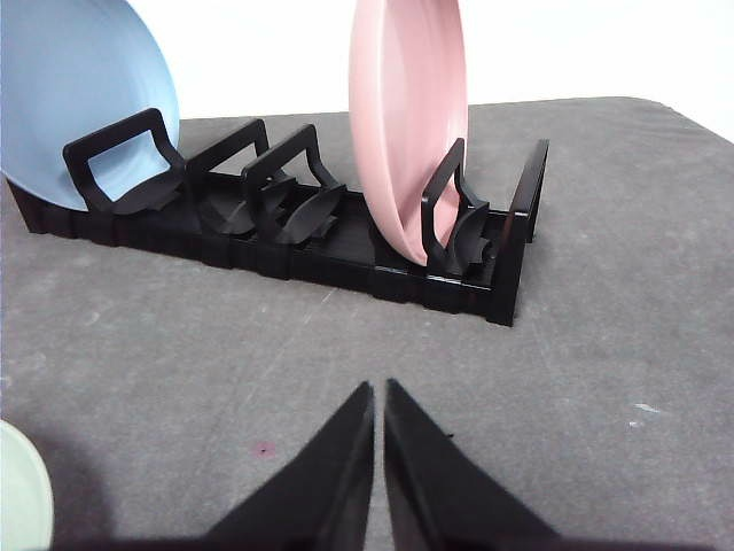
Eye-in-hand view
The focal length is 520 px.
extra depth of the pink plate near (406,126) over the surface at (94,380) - 6.4 centimeters.
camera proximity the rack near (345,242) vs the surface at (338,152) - The rack near (345,242).
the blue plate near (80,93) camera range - 43.7 centimeters.
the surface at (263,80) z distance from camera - 67.8 centimeters.
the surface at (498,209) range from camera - 45.5 centimeters.
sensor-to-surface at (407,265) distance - 33.6 centimeters.
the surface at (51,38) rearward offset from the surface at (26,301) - 5.7 centimeters.
